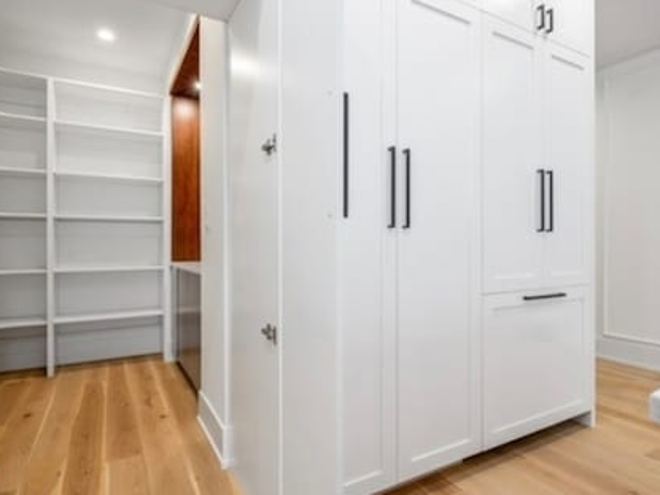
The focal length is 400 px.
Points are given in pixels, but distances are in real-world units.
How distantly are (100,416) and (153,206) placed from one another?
1.99 metres

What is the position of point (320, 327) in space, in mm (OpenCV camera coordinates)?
(-21, 207, 1037)

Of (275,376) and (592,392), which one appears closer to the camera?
(275,376)

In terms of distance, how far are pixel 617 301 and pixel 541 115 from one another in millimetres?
2226

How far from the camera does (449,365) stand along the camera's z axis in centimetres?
167

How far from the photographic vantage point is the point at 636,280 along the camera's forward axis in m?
3.12

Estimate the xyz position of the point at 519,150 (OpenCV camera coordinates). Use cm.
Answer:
(91, -46, 184)

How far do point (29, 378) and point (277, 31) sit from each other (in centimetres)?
331

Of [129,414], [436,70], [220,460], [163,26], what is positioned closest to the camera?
[436,70]

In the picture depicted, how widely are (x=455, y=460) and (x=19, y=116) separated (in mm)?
3768

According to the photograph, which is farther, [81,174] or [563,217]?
[81,174]

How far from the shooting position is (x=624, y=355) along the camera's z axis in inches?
126

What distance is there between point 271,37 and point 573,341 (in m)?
2.08

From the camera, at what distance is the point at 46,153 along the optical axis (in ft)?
10.9

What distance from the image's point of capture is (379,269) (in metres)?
1.49

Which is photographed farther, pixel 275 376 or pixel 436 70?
pixel 436 70

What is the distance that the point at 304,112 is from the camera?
1101 millimetres

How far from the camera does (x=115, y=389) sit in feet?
9.55

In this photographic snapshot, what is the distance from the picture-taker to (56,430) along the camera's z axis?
7.45 ft

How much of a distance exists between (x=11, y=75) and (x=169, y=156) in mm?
1213

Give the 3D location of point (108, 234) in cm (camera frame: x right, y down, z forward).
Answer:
(-199, -12, 369)

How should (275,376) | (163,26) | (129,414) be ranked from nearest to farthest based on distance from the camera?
(275,376) → (129,414) → (163,26)

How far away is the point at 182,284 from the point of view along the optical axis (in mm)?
3149
